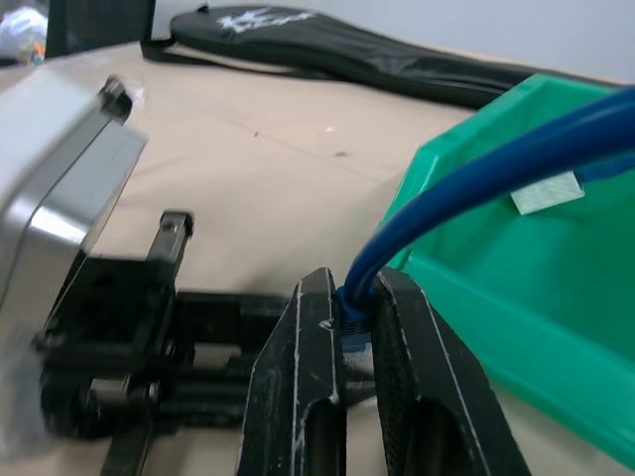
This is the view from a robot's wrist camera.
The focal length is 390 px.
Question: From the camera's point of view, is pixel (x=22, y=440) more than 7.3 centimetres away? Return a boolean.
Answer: true

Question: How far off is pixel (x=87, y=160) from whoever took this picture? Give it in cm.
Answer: Around 8.8 centimetres.

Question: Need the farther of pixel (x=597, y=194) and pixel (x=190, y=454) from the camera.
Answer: pixel (x=597, y=194)

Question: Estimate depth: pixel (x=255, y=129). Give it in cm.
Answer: The depth is 35.2 centimetres.

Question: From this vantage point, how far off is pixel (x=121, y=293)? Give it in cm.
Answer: 12.2 centimetres.

